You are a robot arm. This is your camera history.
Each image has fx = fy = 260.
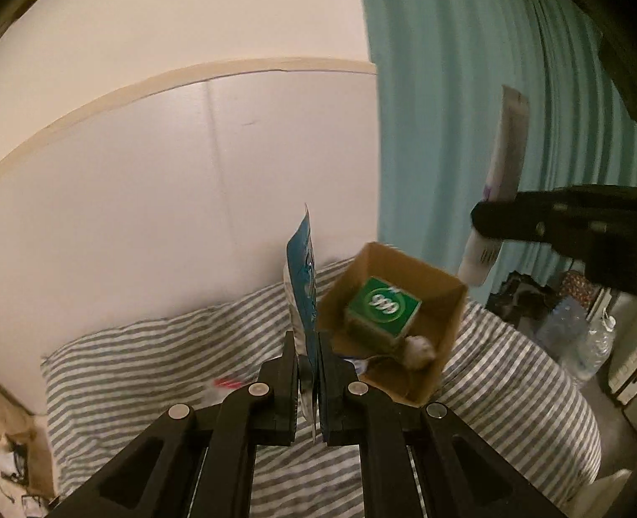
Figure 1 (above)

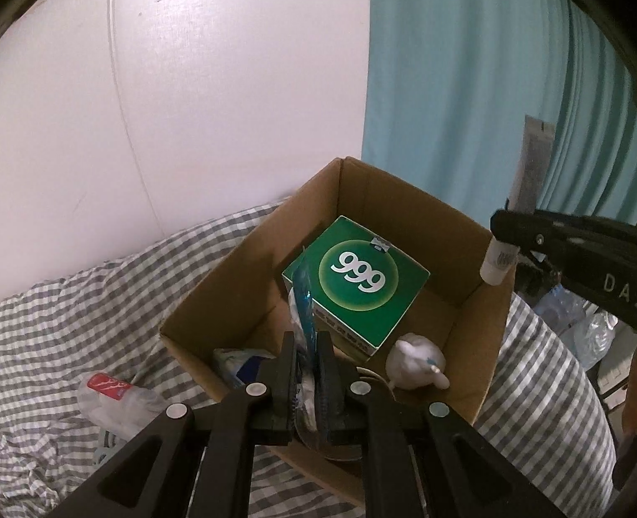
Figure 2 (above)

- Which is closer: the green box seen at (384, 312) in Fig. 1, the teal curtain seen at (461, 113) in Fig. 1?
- the green box
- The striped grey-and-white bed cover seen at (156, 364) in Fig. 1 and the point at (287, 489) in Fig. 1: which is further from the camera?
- the striped grey-and-white bed cover seen at (156, 364) in Fig. 1
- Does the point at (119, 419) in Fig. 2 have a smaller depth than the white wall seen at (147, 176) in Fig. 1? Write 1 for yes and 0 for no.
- 1
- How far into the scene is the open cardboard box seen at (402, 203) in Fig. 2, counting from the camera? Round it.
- about 0.22 meters
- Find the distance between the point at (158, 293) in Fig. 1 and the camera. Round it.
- about 0.41 meters
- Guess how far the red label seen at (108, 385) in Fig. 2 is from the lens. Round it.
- about 0.16 meters
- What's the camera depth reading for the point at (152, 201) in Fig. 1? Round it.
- about 0.34 meters
